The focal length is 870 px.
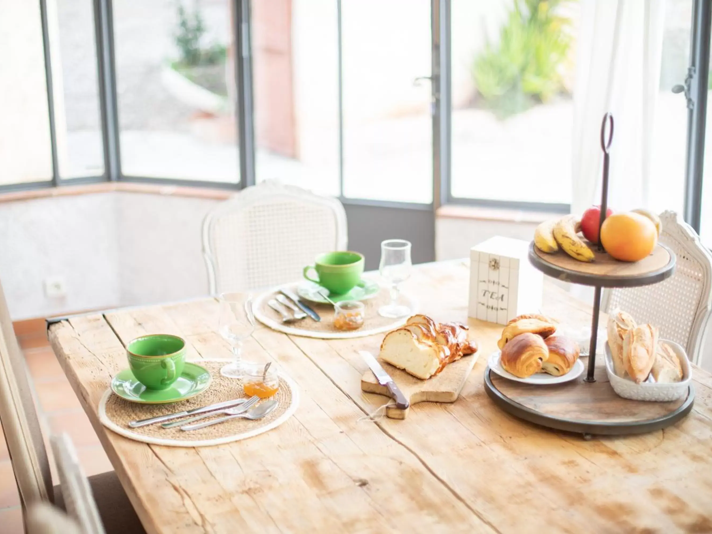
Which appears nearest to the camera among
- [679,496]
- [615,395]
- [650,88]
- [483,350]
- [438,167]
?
[679,496]

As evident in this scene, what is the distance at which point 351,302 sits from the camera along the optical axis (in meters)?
1.99

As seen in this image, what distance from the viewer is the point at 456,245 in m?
3.53

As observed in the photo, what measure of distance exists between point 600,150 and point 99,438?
209cm

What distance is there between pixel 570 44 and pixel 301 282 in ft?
5.31

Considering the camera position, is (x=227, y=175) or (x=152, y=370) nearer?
(x=152, y=370)

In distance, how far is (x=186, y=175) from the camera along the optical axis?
407 cm

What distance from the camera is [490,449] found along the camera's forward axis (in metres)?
1.44

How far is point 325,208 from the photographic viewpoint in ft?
8.74

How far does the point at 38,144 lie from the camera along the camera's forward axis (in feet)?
12.7

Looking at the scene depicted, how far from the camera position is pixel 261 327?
78.4 inches

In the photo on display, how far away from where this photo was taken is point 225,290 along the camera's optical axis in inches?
103

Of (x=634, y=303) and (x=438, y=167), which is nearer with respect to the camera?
(x=634, y=303)

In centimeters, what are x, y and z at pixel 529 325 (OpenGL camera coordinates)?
(34, -11, -170)

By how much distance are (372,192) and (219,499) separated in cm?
259

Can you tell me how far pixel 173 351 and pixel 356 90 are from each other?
2.24 m

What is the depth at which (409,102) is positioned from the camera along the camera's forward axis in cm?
364

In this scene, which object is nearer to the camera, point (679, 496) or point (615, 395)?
point (679, 496)

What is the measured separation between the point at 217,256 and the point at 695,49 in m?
1.65

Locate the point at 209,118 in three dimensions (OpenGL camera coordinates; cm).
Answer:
(-68, 68, -398)

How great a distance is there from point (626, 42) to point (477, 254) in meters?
1.26

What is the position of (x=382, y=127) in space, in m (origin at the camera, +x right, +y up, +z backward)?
(0.12, 0.60, -3.71)

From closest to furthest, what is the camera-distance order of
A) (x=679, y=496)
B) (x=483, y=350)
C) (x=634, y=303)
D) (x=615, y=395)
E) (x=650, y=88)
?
(x=679, y=496)
(x=615, y=395)
(x=483, y=350)
(x=634, y=303)
(x=650, y=88)
